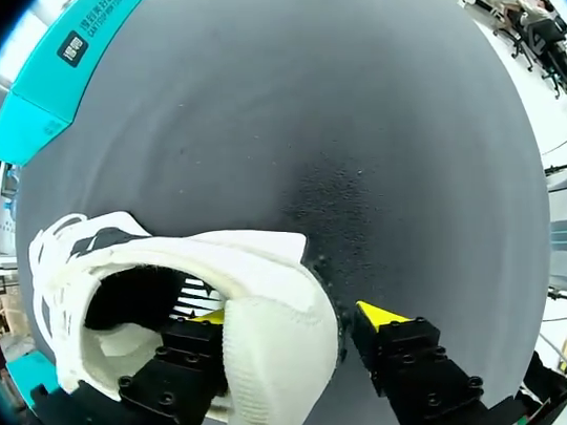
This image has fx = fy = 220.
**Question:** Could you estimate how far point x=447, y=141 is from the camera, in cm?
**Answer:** 15.0cm

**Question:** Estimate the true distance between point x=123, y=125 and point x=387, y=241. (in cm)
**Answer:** 27.2cm

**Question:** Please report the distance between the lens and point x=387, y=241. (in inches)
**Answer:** 5.7in

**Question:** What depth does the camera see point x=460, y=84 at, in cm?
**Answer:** 15.4cm

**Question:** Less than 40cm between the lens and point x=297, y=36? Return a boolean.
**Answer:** true

